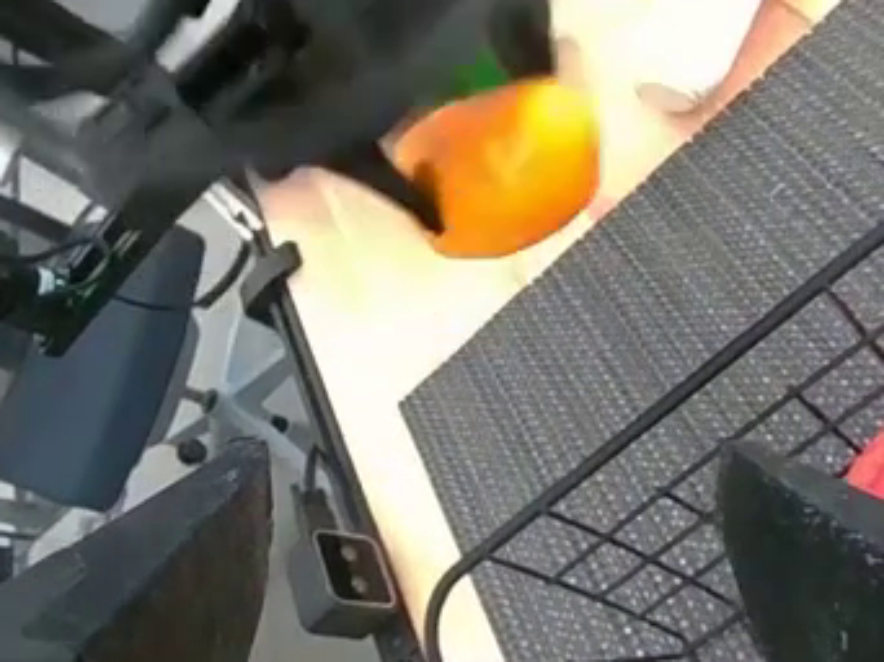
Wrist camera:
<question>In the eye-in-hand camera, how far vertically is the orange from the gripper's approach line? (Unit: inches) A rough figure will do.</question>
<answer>Around 1 in up, I think.</answer>
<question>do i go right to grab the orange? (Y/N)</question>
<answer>Y</answer>
